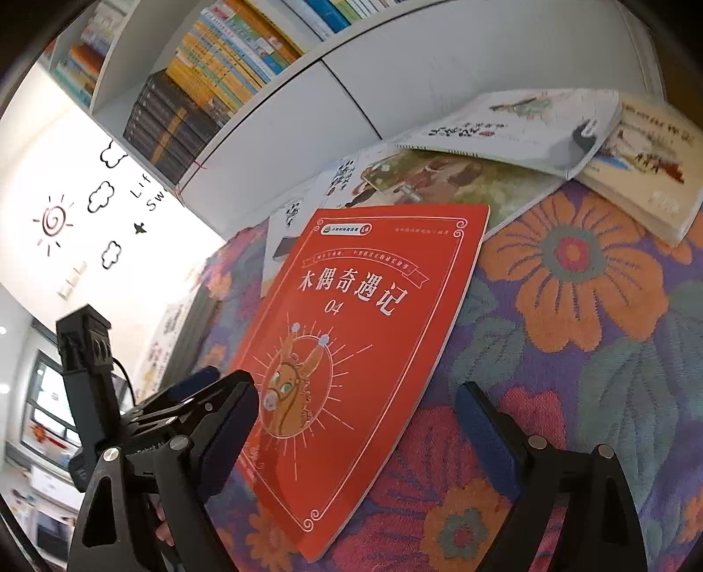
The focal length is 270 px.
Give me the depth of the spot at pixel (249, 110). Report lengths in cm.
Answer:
34.0 cm
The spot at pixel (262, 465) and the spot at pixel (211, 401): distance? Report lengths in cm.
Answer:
5.3 cm
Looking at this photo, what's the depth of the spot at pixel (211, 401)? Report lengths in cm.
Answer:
15.1 cm
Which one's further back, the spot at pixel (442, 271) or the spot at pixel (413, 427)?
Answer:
The spot at pixel (442, 271)
